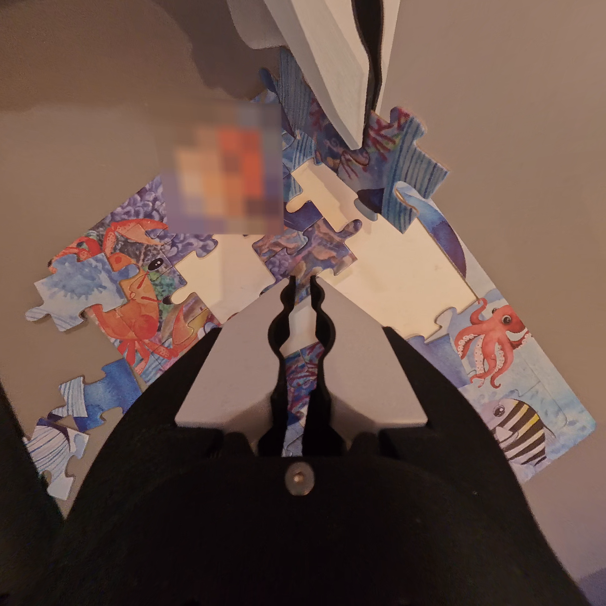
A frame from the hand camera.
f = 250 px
Of point (268, 351) and point (166, 344), the one sitting further away is point (166, 344).
Of point (430, 403) and point (38, 568), the one sitting further away is point (38, 568).
Of point (324, 2) and point (151, 23), the one sitting further away is point (151, 23).
Point (552, 481) has a depth from the camera of 17.0 centimeters.
Point (430, 403) and point (324, 2) sit about 11.6 centimeters from each other.
The distance of point (552, 481) from point (151, 23) is about 38.6 centimeters.
